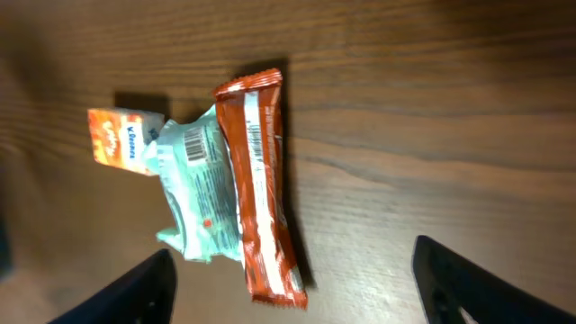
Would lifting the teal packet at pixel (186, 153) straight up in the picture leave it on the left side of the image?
yes
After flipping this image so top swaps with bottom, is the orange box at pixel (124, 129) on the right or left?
left
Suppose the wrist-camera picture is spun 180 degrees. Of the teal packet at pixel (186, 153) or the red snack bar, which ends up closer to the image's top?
the teal packet
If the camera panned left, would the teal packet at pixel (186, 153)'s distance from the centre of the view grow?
no
